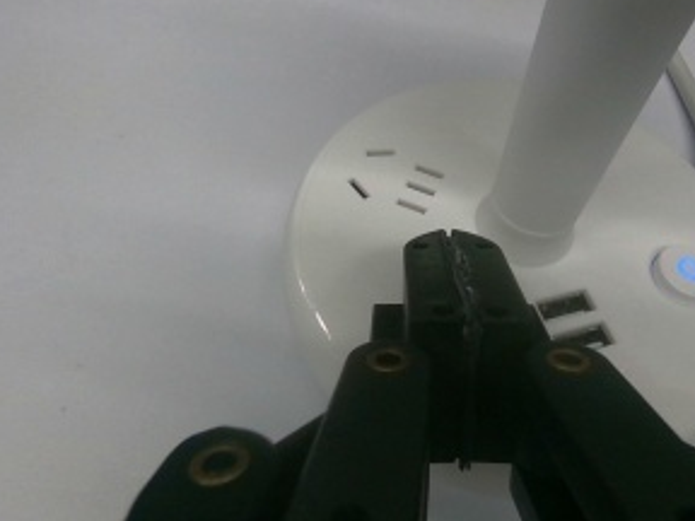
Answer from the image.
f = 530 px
For the button and the surface at (681, 121), which is farther from the camera?
The surface at (681, 121)
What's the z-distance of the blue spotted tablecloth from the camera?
I can't spot any blue spotted tablecloth.
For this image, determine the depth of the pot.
I'd need a view that shows the pot, and this one doesn't.
The surface at (606, 133) — depth?
9.1 cm
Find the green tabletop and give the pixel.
I can't see the green tabletop here.
